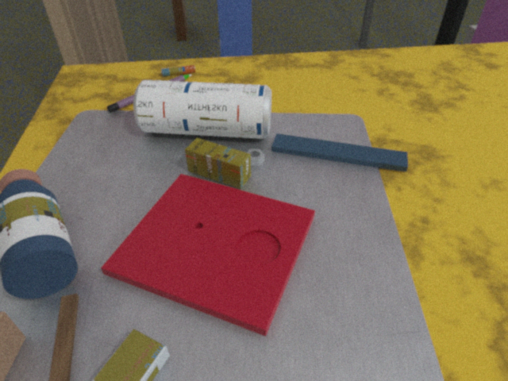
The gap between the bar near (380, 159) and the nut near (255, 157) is 1.4 cm.
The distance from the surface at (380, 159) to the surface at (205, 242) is 18.8 cm.
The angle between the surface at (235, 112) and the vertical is 28 degrees.
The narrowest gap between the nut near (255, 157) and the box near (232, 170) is 1.4 cm.
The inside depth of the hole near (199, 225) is 0.5 cm.
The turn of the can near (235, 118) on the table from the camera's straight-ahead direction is 84 degrees.
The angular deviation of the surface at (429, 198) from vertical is 90 degrees.
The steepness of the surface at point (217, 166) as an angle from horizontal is 90 degrees.
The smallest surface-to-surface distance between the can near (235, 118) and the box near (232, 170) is 2.4 cm.
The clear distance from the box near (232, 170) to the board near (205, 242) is 0.8 cm.
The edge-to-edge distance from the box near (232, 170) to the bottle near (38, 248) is 11.2 cm.
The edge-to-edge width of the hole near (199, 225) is 0.6 cm.
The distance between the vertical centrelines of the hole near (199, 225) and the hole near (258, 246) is 5.1 cm.
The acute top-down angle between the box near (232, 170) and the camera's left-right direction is 27 degrees.
